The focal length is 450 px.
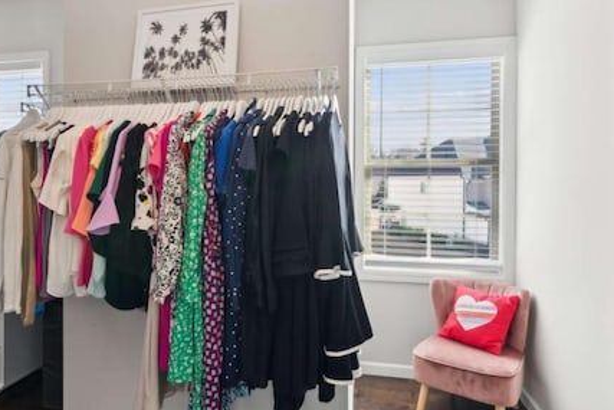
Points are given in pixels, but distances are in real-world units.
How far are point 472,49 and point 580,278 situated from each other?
161cm

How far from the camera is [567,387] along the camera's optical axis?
2374 mm

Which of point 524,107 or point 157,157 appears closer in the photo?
point 157,157

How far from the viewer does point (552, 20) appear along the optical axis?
249 cm

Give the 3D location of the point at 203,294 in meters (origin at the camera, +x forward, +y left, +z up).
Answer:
(1.68, 0.40, -0.34)

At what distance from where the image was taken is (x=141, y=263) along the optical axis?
1.71 m

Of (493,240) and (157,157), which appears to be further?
(493,240)

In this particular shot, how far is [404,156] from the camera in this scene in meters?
3.28

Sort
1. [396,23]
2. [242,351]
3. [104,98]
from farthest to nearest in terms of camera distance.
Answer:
1. [396,23]
2. [104,98]
3. [242,351]

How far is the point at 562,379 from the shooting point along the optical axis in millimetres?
2423

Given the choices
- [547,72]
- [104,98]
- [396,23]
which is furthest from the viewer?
[396,23]

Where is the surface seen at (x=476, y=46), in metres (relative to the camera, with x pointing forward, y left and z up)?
(3.08, -1.09, 1.04)

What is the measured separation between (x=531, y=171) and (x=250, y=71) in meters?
1.79

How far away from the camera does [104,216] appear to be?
165 cm

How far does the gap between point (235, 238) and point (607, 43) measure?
168 cm

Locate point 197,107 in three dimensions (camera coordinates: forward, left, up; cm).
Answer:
(188, 48, 42)

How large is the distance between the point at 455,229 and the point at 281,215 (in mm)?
2005

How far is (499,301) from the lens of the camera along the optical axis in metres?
2.79

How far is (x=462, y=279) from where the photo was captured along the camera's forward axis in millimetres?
3084

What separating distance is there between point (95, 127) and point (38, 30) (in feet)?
6.44

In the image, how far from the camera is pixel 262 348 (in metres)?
1.64

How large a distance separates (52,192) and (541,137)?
99.9 inches

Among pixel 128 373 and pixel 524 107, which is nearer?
pixel 128 373
